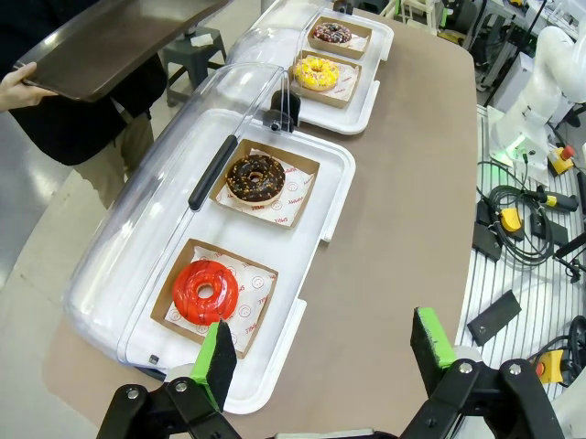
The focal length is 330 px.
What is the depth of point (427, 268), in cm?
55.1
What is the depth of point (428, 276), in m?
0.54
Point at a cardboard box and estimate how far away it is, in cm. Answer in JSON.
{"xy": [184, 260], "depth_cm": 46.1}
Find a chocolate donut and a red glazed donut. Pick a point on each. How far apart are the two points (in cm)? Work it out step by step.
Chocolate donut: pixel (255, 178), depth ≈ 51.9 cm
Red glazed donut: pixel (202, 273), depth ≈ 44.0 cm
Gap in the image plane ≈ 15.4 cm
Depth gap = 51.9 − 44.0 = 7.9 cm
Straight-line distance = √(gap in the image plane² + depth gap²) = √(15.4² + 7.9²) = 17.3 cm
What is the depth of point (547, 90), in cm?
57.9
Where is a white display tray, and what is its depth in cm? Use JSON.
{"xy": [286, 251], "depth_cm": 50.7}
